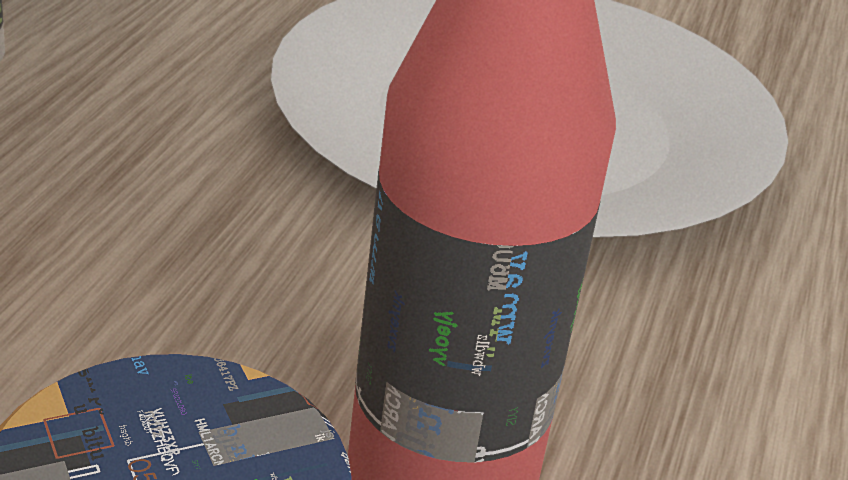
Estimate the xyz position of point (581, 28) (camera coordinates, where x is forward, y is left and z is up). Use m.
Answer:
(0.333, -0.038, 0.051)

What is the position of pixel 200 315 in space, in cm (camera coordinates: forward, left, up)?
(49.6, 8.0, -2.7)

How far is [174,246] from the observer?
52.8 centimetres

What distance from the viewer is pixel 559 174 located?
0.340 m

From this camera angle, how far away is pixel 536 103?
332 mm

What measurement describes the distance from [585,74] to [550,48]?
13mm

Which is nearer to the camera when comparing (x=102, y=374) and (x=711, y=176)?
(x=102, y=374)

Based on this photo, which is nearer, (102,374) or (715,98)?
(102,374)

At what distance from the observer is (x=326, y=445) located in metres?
0.281

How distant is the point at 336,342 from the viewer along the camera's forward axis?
492 mm

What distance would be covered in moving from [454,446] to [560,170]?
9.2 centimetres

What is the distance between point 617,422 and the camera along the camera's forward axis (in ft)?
1.552

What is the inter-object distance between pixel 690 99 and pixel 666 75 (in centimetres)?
2.3

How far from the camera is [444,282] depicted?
35.8 cm

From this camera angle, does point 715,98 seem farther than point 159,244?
Yes

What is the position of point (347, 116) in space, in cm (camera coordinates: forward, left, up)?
(60.3, 3.3, 5.4)

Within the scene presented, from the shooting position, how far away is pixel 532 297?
0.361 meters

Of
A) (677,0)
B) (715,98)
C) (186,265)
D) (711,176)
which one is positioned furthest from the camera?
(677,0)

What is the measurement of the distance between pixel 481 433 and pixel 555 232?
0.067m

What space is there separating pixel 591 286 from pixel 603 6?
222mm

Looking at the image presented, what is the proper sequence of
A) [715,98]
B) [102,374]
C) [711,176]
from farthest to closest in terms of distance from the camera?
[715,98], [711,176], [102,374]

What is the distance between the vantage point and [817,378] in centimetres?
50.5

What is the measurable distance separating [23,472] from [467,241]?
129mm
